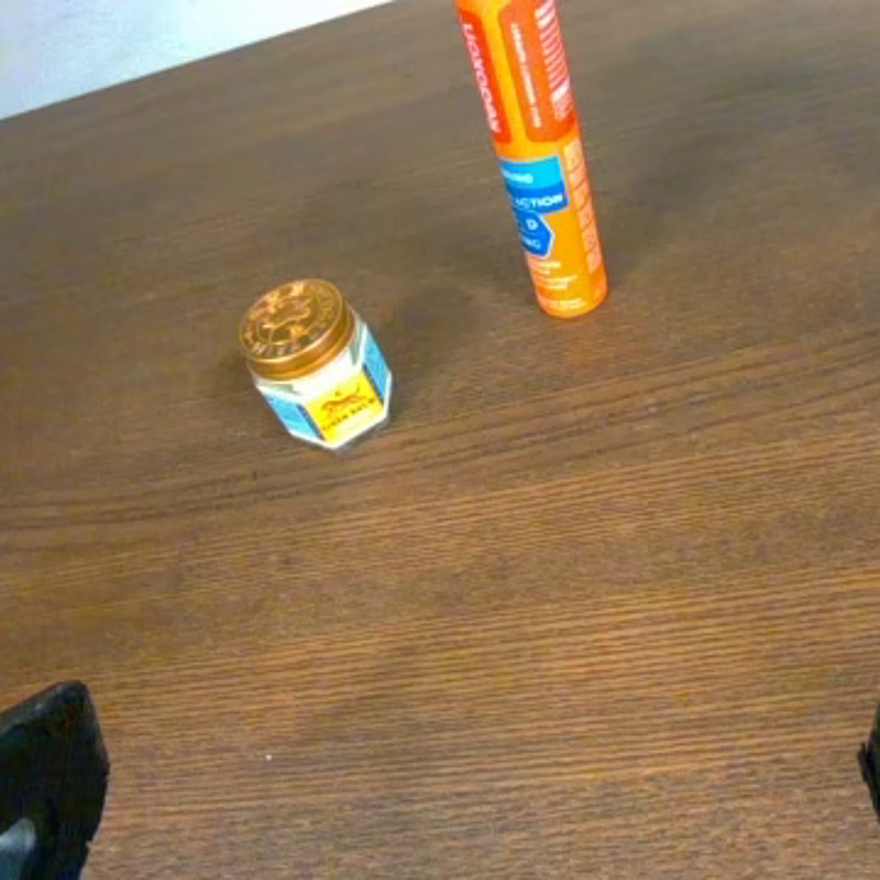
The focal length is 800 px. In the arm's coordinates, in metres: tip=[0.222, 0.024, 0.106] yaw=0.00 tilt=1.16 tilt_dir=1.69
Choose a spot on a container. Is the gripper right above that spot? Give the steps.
Container: pixel (309, 345)
Where the gripper would land: below the picture
Gap right in the picture: about -0.081 m
Gap up in the picture: about 0.156 m
Picture right, in the arm's axes = (cos(yaw), sin(yaw)) = (cos(0.00), sin(0.00)) = (1.000, 0.000)
Picture up, in the arm's axes = (-sin(yaw), cos(yaw)) = (0.000, 1.000)
Move = gap right * picture right + gap up * picture up = -0.081 * (1.000, 0.000) + 0.156 * (0.000, 1.000) = (-0.081, 0.156) m
Goal = tip + move = (0.222, 0.024) + (-0.081, 0.156) = (0.141, 0.180) m
Length of the move = sqrt((-0.081)^2 + 0.156^2) = 0.176 m
Lined up (within 0.02 m)? 0.176 >= 0.02, so no
